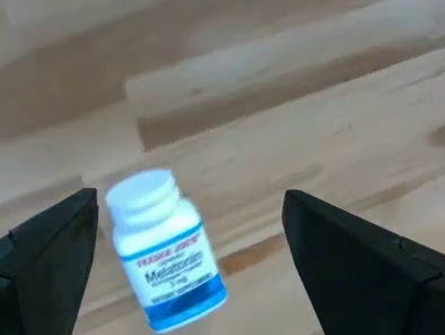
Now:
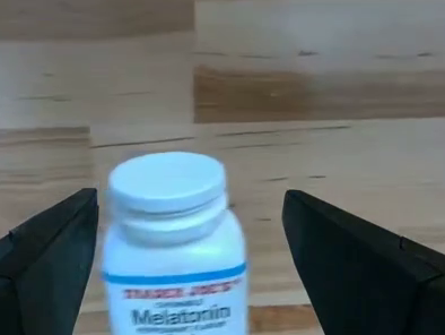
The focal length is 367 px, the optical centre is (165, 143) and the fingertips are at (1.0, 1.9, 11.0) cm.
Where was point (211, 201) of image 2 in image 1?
[170, 193]
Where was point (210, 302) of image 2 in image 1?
[188, 252]
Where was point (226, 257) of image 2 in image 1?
[188, 222]
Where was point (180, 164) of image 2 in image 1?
[144, 179]
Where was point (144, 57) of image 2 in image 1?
[102, 123]
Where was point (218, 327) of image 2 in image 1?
[198, 267]
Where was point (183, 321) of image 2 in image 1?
[177, 270]
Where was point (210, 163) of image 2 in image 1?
[163, 173]
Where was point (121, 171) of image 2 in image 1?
[111, 194]
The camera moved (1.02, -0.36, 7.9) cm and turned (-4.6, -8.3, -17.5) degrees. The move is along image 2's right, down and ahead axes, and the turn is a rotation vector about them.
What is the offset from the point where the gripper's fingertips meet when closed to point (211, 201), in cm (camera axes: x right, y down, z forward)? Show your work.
Same point in image 1: (170, 193)
Lens distortion: small
Corrected for the turn = (170, 193) rotated by (4.6, 8.3, 17.5) degrees = (212, 171)
Parallax in y = 171 - 201 = -30 px
Pixels from centre = 171 - 143 = 28 px
Depth = (focal length × move down - pixels from centre × move ahead) / parallax = (367 × (-0.36) - 28 × 7.9) / (-30) = (-132.12 - 221.2) / (-30) = -353.32 / (-30) = 11.8 cm
Right of the camera = (x - centre x) × depth / focal length = (211 - 165) × 11.8 / 367 = 1.5 cm
Down from the camera = (y - centre y) × depth / focal length = (201 - 143) × 11.8 / 367 = 1.9 cm
Offset = (right, down, depth) - fingertips = (1.5, 1.9, 11.8) - (1.0, 1.9, 11.0) = (0.5, 0.0, 0.8) cm
Between the fingers? maybe
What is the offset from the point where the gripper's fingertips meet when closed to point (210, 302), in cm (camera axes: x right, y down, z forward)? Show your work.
Same point in image 1: (188, 252)
Lens distortion: small
Corrected for the turn = (188, 252) rotated by (4.6, 8.3, 17.5) degrees = (211, 232)
Parallax in y = 232 - 302 = -70 px
Pixels from centre = 232 - 143 = 89 px
Depth = (focal length × move down - pixels from centre × move ahead) / parallax = (367 × (-0.36) - 89 × 7.9) / (-70) = (-132.12 - 703.1) / (-70) = -835.22 / (-70) = 11.9 cm
Right of the camera = (x - centre x) × depth / focal length = (210 - 165) × 11.9 / 367 = 1.5 cm
Down from the camera = (y - centre y) × depth / focal length = (302 - 143) × 11.9 / 367 = 5.2 cm
Offset = (right, down, depth) - fingertips = (1.5, 5.2, 11.9) - (1.0, 1.9, 11.0) = (0.5, 3.3, 0.9) cm
Between the fingers? no
